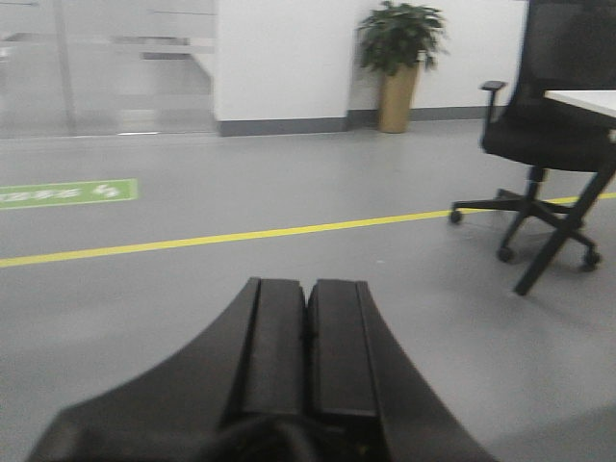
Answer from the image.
### distance camera the grey floor at pixel (144, 308)
(Unit: m) Tell me briefly.
The camera is 1.51m from the grey floor at pixel (144, 308).

### If you stretched a string from the grey floor at pixel (144, 308) straight to the point at (77, 93), how long would it be? (Unit: m) Tell me briefly.
That's roughly 1.95m.

### Along the viewing direction, how far away is the point at (93, 193)? (Unit: m) Tell me briefly.
I'd say 2.30m.

### what's the real distance the point at (260, 46) to the point at (113, 164)
(Unit: m) Tell me briefly.
About 1.22m.

### what depth is the point at (290, 331) at
(Unit: m) Tell me briefly.
Looks like 0.09m.

### how far the point at (290, 331) from the point at (93, 193)
(Unit: m) Tell me briefly.
Best guess: 2.41m.

